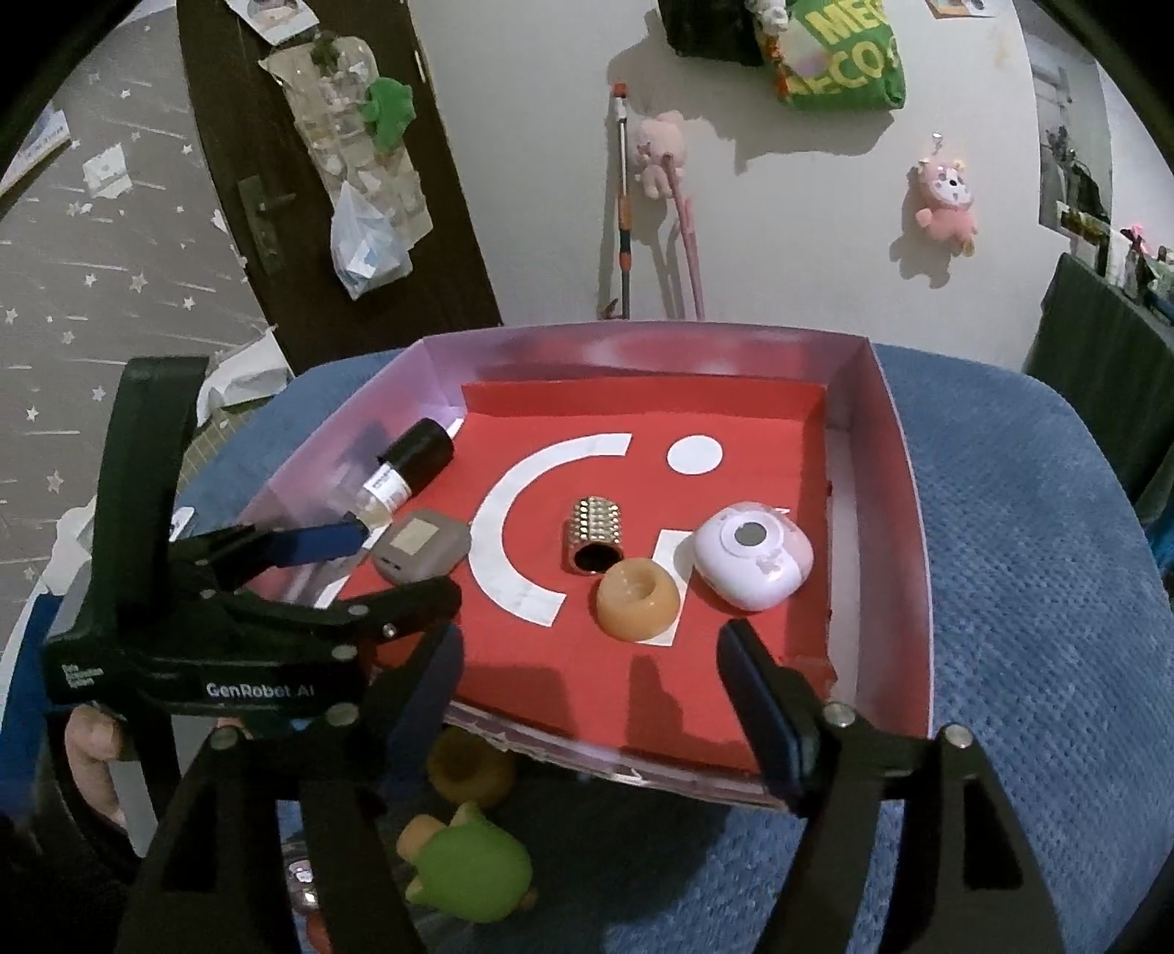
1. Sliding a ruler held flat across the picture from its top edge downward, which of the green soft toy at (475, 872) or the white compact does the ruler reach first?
The white compact.
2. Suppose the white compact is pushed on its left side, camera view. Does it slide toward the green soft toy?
No.
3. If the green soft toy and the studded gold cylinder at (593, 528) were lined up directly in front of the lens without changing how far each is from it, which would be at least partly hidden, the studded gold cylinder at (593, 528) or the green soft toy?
The studded gold cylinder.
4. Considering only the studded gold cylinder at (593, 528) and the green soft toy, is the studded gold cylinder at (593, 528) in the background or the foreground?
The background.
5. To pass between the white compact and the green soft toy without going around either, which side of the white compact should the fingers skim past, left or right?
Left.
